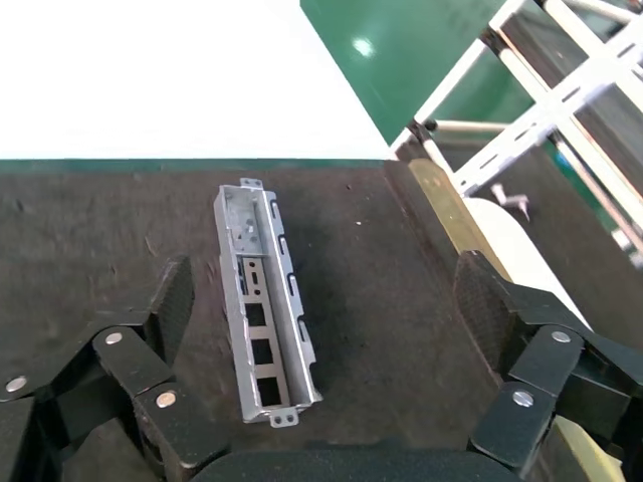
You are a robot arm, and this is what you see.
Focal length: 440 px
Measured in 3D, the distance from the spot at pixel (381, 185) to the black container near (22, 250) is 24.3 cm.
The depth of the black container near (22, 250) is 19.5 cm.
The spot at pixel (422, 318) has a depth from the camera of 28.9 cm.
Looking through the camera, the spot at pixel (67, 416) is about 9.6 cm away.
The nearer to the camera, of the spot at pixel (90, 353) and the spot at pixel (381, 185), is the spot at pixel (90, 353).
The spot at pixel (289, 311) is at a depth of 21.9 cm.
